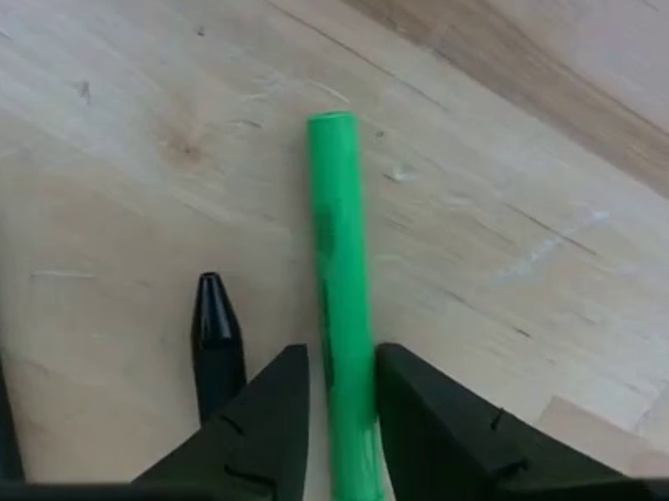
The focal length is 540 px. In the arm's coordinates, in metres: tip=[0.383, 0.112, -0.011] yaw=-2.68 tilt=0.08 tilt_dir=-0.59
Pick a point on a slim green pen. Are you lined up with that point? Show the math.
Slim green pen: at (336, 252)
Going straight down, the gripper lands at: (350, 374)
Offset right in the image ≈ -0.004 m
Offset up in the image ≈ 0.025 m
Image right, in the arm's axes = (cos(yaw), sin(yaw)) = (cos(-2.68), sin(-2.68)) = (-0.895, -0.445)
Image up, in the arm's axes = (-sin(yaw), cos(yaw)) = (0.445, -0.895)
Move = offset right × image right + offset up × image up = -0.004 × (-0.895, -0.445) + 0.025 × (0.445, -0.895) = (0.015, -0.021) m
Target = tip + move = (0.383, 0.112) + (0.015, -0.021) = (0.398, 0.091) m
Distance to move = √(0.015² + (-0.021)²) = 0.026 m
Lined up (within 0.02 m)? 0.026 ≥ 0.02, so no
